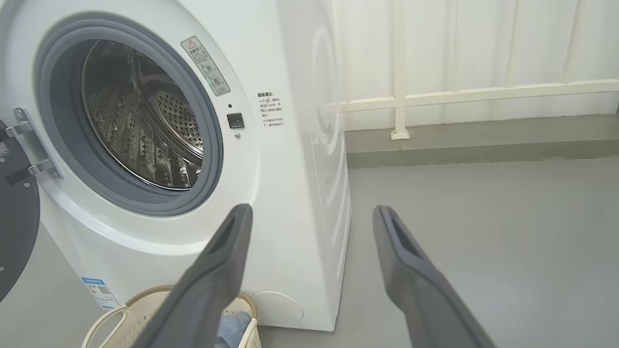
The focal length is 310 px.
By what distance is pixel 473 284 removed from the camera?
0.66 metres

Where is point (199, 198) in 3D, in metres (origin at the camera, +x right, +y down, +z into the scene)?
(-0.186, 0.042, 0.515)

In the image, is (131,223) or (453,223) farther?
(453,223)

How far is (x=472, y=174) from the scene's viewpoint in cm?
101.7

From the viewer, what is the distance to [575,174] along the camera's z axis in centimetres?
92.7

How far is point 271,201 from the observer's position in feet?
1.53

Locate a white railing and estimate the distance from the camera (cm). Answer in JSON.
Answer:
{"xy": [497, 90], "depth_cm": 105.5}

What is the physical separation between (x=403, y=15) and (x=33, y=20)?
965mm

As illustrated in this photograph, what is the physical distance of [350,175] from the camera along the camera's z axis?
3.736ft

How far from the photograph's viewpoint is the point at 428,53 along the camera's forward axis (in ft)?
3.53

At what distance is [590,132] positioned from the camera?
101.4 cm

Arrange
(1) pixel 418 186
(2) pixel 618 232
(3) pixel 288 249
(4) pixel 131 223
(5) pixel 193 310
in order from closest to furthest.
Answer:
(5) pixel 193 310, (3) pixel 288 249, (4) pixel 131 223, (2) pixel 618 232, (1) pixel 418 186

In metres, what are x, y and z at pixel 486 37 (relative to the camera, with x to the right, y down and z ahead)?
(0.608, -0.467, 1.021)

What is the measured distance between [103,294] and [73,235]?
181mm

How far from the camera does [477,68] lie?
107.4 centimetres

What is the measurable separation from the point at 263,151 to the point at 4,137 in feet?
1.47

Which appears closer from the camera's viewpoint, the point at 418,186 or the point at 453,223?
the point at 453,223

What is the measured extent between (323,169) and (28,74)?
50.7 centimetres
